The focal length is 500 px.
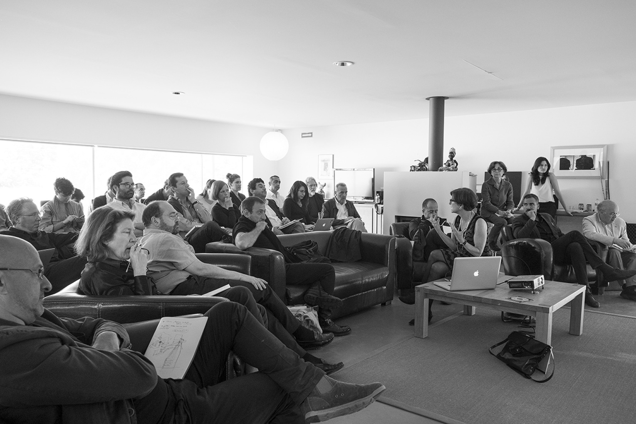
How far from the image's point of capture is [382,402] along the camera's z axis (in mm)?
2814

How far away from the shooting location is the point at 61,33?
4418 millimetres

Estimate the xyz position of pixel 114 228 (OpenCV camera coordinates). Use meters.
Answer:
(-1.01, 0.08, 2.47)

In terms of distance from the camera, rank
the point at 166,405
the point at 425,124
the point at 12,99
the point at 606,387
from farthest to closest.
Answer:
the point at 425,124 → the point at 12,99 → the point at 606,387 → the point at 166,405

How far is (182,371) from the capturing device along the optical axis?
76.1 inches

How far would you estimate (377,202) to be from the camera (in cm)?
1023

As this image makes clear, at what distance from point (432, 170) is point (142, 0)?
5399mm

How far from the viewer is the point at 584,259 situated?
204 inches

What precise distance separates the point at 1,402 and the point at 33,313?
0.26 metres

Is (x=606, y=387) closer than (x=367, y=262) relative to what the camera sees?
Yes

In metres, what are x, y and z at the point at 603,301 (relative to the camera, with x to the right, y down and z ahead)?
(3.04, 0.95, 5.28)

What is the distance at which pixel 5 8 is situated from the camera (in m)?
3.76

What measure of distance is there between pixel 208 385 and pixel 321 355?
1.52 m

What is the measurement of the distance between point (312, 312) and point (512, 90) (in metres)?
4.86

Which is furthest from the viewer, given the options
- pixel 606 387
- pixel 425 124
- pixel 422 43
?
pixel 425 124

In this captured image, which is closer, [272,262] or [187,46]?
[272,262]

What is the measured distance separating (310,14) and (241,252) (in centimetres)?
195

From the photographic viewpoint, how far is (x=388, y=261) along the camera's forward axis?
496 cm

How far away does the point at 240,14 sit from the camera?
3.87 m

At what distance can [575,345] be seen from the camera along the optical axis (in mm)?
3789

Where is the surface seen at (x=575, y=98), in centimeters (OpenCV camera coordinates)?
(397, -174, 763)

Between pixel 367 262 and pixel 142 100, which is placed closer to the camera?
pixel 367 262

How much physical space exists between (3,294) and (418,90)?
6366 mm
